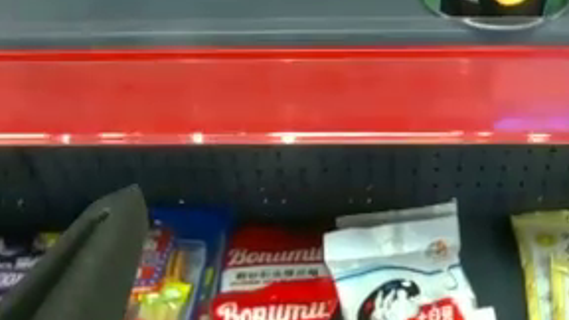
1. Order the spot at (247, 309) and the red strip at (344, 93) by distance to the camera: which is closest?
In the depth comparison of the spot at (247, 309) and the red strip at (344, 93), the closer one is the red strip at (344, 93).
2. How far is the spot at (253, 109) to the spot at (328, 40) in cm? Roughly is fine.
The spot at (253, 109) and the spot at (328, 40) sit about 4 cm from each other.
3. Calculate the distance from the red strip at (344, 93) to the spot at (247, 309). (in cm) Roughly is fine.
Going straight from the red strip at (344, 93) to the spot at (247, 309) covers 40 cm.
